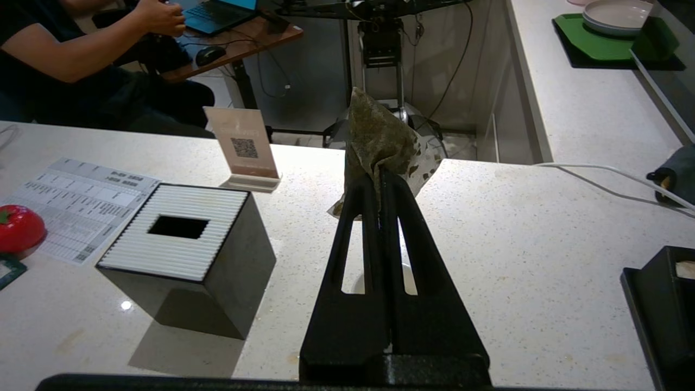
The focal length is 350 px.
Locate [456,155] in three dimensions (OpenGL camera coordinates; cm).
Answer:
(52.9, 20.0, -171.7)

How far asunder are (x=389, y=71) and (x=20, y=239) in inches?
54.00

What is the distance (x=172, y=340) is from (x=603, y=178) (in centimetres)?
72.8

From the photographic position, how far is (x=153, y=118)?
1167 millimetres

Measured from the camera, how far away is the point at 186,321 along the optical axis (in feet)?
1.506

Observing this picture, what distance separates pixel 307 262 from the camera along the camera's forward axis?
21.31 inches

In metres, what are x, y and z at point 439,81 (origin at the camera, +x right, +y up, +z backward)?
(0.422, 0.533, -1.623)

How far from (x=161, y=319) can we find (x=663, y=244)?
722 millimetres

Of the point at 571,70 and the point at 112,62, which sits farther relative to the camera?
the point at 112,62

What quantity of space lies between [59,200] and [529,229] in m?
0.862

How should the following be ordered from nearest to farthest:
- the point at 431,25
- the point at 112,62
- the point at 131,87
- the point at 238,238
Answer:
the point at 238,238, the point at 112,62, the point at 131,87, the point at 431,25

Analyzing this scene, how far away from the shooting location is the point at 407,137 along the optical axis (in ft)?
0.432

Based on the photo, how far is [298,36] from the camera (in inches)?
46.94

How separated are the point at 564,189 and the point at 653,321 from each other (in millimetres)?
240

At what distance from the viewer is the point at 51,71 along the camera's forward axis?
92.0 cm

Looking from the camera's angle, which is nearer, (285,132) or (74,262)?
(74,262)

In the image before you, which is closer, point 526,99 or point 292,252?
point 292,252

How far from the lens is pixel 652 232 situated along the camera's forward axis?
1.687ft

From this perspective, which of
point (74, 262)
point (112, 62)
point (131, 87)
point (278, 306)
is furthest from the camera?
point (131, 87)

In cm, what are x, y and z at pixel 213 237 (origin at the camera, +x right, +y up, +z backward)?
(-15.4, -4.7, -39.5)

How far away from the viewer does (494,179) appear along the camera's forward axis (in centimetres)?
61.9

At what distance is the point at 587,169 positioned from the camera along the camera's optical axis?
612 millimetres

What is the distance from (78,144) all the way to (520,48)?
1147 millimetres
